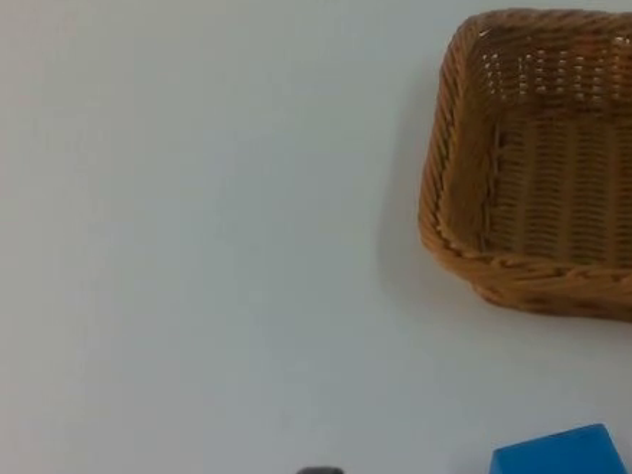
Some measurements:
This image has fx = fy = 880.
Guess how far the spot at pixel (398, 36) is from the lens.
24 inches

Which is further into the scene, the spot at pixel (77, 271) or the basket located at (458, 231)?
the spot at pixel (77, 271)

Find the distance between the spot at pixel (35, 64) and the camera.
24 inches

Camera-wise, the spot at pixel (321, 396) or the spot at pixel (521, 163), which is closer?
the spot at pixel (321, 396)

